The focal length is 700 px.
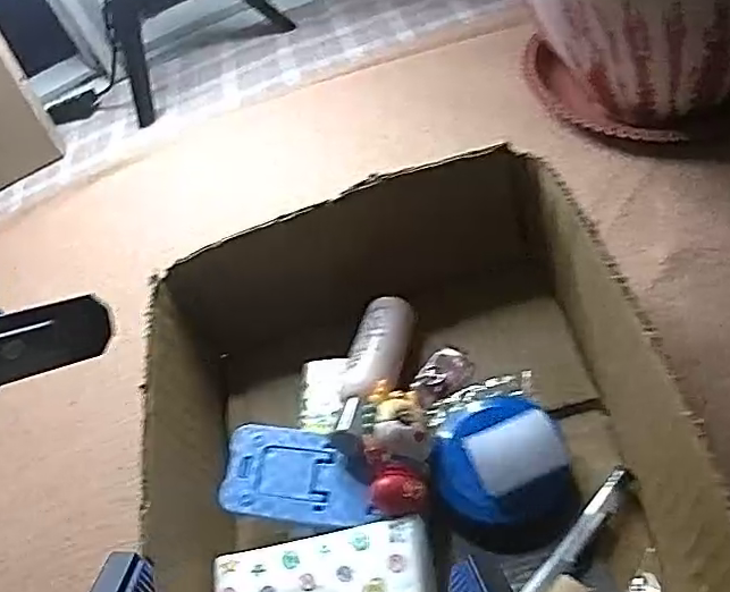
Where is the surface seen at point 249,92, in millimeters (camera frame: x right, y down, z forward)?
(-83, -154, 505)

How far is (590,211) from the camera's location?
0.33 meters

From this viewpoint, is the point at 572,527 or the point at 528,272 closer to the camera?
the point at 572,527

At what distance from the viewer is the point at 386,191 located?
28.6 cm

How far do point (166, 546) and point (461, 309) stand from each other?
0.16 meters

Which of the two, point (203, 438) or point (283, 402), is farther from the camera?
point (283, 402)

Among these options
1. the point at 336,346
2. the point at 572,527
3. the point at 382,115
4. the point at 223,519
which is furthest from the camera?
the point at 382,115

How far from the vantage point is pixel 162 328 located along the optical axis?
0.914 feet

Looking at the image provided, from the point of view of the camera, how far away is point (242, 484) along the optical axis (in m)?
0.25

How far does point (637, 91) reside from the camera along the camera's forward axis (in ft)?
1.07

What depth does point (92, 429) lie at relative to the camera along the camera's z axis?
33.3 cm

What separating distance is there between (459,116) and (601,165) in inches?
3.77

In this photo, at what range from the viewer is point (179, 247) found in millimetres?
403

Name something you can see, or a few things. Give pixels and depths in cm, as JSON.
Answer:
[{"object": "blue stand", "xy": [285, 474], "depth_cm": 25.4}, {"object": "potted plant", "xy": [635, 0], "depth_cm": 27.1}, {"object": "pink bottle", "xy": [380, 332], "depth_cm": 28.1}, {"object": "blue round tub", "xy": [493, 498], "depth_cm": 22.9}, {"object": "pen", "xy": [586, 526], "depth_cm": 22.2}, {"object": "small figurine", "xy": [397, 434], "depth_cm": 23.7}]

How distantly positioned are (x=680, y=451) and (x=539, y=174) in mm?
125

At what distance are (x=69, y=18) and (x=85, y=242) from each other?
0.838 feet

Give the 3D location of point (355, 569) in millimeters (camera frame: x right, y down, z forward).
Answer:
(-2, 88, 215)

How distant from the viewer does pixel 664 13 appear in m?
0.27
